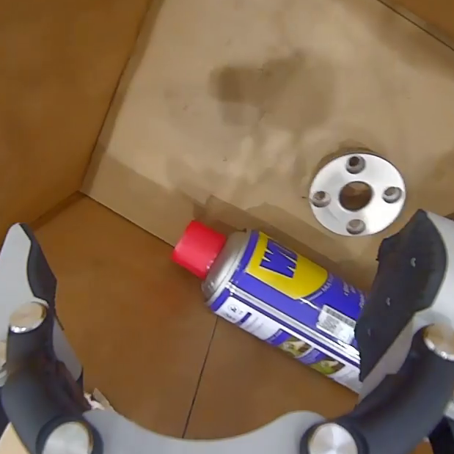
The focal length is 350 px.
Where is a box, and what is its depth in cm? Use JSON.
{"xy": [103, 43], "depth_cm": 20.1}
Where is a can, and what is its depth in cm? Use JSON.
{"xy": [260, 285], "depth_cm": 22.6}
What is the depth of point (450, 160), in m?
0.22
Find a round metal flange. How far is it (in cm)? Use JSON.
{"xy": [357, 191], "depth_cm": 23.7}
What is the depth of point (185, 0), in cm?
22.0
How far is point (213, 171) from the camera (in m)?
0.26
